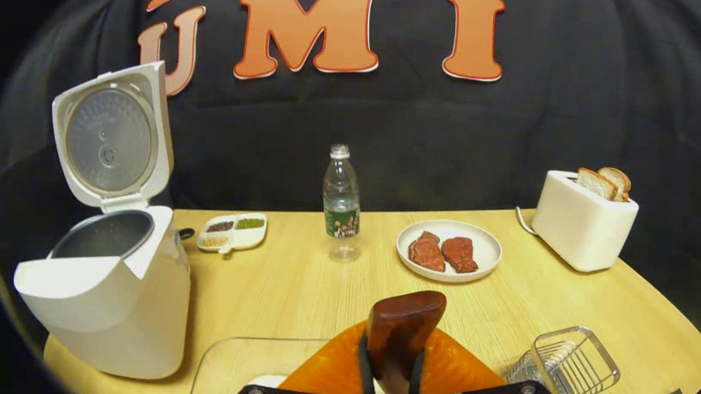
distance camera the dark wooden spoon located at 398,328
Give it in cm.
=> Approximately 9.1 cm.
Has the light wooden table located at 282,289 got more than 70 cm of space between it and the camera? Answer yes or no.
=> No.
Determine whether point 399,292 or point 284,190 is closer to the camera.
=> Point 399,292.
